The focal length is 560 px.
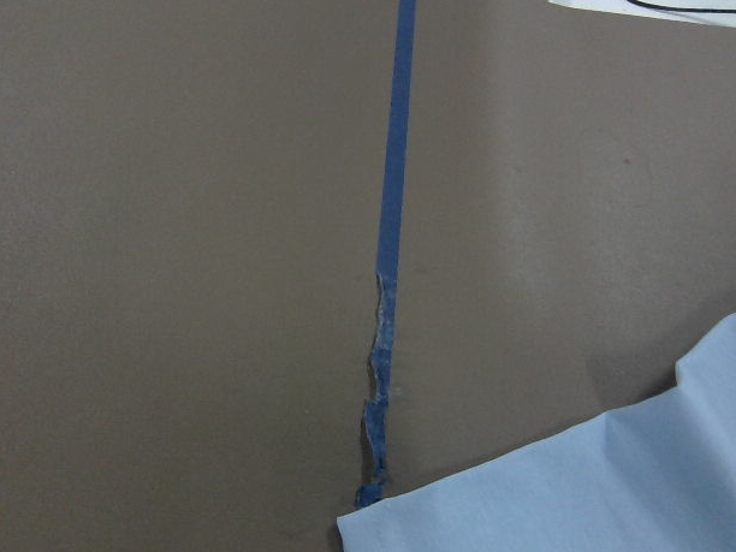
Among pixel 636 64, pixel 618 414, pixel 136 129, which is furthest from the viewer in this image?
pixel 636 64

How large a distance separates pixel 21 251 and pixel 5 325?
1.40 inches

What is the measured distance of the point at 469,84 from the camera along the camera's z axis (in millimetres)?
312

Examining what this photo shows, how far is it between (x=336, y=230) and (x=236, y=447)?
10.7 centimetres

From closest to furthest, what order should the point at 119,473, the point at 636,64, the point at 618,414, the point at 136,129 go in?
the point at 119,473 < the point at 618,414 < the point at 136,129 < the point at 636,64

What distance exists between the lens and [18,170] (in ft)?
0.882

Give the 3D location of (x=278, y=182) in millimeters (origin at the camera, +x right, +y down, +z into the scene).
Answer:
(-44, -46, 275)

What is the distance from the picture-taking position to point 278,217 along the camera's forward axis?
26.6 centimetres

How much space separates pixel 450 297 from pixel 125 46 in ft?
0.746

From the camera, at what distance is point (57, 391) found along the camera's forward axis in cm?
22.2

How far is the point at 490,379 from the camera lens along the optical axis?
0.771 feet

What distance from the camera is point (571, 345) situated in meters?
0.244

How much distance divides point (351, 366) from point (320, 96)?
0.151 meters

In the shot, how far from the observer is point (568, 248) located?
267 mm

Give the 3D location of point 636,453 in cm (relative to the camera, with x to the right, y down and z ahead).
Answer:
(10.7, 7.1, 22.2)

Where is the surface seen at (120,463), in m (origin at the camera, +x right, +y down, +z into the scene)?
(-0.094, 0.071, 0.211)

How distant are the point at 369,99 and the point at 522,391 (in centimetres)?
17.2

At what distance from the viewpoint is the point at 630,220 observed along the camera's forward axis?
0.277m

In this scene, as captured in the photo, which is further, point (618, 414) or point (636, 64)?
point (636, 64)

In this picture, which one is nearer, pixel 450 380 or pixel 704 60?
pixel 450 380

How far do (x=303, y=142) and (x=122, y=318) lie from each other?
123mm

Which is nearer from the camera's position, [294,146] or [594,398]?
[594,398]

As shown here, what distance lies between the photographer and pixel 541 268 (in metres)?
0.261
